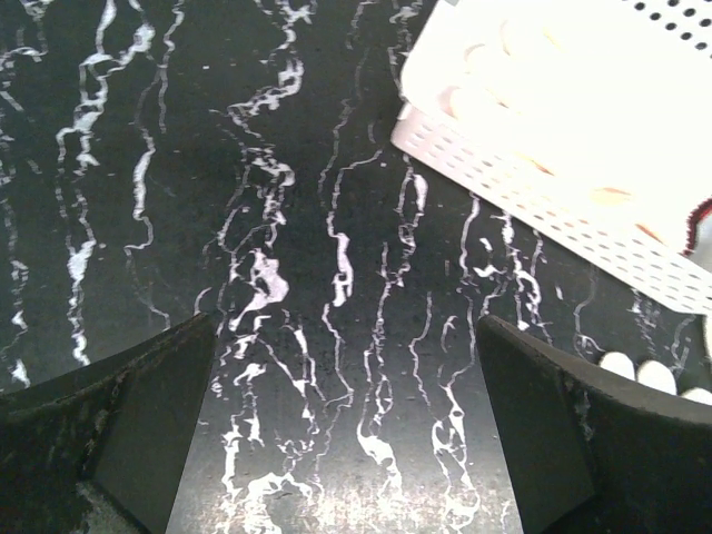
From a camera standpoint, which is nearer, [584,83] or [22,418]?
[22,418]

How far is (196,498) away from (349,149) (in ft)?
0.871

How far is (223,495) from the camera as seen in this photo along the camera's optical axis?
0.960ft

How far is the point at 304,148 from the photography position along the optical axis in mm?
317

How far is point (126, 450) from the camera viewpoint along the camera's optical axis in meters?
0.091

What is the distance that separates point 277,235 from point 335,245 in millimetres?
42

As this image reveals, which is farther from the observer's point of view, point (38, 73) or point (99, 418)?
point (38, 73)

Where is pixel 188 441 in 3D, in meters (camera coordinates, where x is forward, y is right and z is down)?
(0.126, -0.046, 0.049)

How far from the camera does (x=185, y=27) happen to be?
312mm

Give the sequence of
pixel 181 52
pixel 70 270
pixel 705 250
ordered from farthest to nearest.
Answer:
pixel 705 250
pixel 181 52
pixel 70 270

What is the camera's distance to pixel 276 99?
12.46 inches

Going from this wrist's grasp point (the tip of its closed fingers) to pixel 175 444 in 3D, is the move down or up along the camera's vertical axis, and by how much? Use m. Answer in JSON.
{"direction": "down", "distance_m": 0.028}

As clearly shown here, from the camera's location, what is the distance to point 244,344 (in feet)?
0.989

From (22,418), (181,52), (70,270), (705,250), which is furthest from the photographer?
(705,250)

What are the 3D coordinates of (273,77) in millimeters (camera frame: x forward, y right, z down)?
(317, -54, -142)

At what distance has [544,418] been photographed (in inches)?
3.89

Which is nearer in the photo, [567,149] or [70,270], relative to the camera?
[70,270]

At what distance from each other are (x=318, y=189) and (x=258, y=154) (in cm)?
5.0

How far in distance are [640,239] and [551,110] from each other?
0.122m

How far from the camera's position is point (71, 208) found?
29.3cm

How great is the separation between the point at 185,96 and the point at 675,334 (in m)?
0.419

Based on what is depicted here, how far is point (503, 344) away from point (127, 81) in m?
0.309

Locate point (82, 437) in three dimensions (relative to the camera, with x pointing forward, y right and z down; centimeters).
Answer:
(7.6, -4.7, 3.0)

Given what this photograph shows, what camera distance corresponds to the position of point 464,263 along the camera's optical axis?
0.326m

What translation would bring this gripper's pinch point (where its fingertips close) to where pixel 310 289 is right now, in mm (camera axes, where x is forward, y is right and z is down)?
(161, -25, -5)

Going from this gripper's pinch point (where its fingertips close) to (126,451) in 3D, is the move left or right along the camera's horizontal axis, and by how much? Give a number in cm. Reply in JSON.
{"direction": "left", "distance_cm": 4.6}

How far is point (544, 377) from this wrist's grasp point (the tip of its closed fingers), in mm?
68
